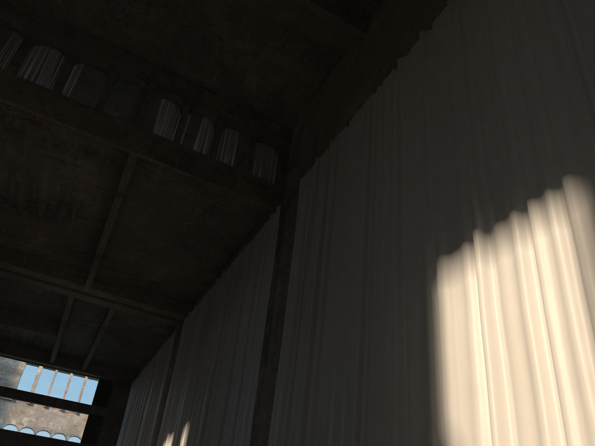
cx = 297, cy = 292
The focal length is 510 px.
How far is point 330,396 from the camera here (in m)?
7.05

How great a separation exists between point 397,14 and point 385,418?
25.1 feet

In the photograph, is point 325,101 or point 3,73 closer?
point 3,73

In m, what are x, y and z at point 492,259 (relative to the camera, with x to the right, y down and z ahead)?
(1.93, -0.32, 5.06)

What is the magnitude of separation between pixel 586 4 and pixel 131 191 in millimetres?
10762

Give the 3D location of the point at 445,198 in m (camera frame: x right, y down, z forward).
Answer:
(1.75, -1.11, 6.03)

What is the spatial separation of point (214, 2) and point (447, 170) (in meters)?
7.43

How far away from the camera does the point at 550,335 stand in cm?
409

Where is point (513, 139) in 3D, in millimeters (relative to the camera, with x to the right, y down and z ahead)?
(2259, -1595, 5343)

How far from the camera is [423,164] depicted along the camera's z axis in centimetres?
665

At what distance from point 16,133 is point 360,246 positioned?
889cm

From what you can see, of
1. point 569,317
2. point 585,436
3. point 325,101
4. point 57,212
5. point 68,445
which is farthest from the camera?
point 68,445

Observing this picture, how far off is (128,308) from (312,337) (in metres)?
11.5

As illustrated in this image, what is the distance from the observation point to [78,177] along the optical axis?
12.8 meters

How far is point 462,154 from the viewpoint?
6.01 meters

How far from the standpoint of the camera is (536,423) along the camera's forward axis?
401 cm

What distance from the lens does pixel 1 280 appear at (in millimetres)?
18097

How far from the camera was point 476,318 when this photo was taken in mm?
4975

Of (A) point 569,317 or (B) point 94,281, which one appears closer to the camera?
(A) point 569,317

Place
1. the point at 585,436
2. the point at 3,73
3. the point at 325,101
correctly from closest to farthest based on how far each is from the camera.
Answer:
the point at 585,436, the point at 3,73, the point at 325,101

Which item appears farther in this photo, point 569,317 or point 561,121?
point 561,121

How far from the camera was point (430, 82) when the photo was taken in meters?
7.17

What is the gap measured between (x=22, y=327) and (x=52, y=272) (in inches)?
214
